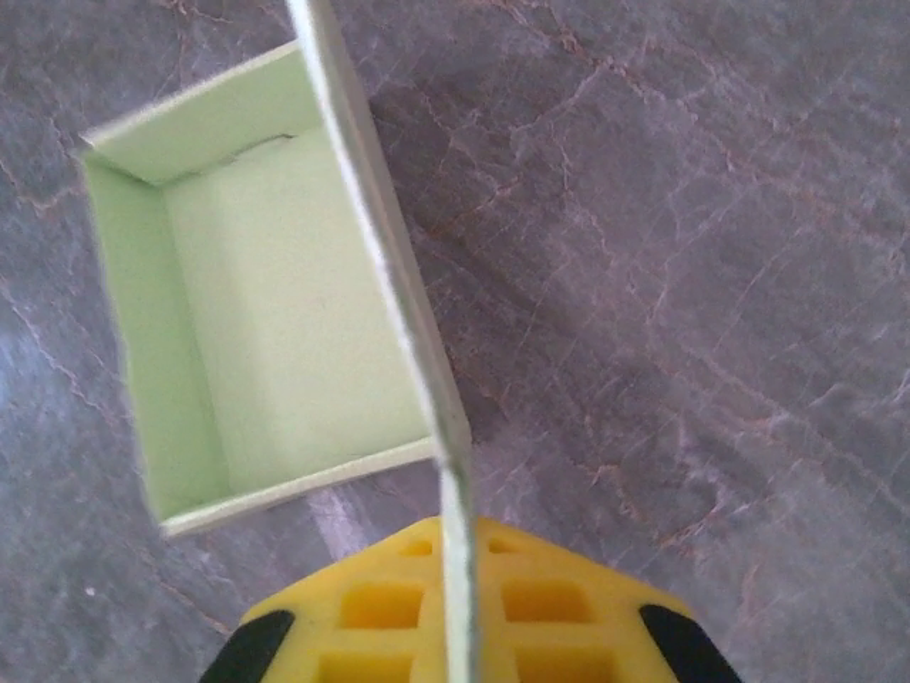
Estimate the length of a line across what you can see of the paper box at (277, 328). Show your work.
True size ≈ 14.8 cm
Edges: (220, 76), (313, 485)
Size in the image = √((313 - 220)² + (485 - 76)²) = 419 px
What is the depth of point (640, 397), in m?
0.193
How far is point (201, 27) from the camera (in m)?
0.261
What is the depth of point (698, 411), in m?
0.187
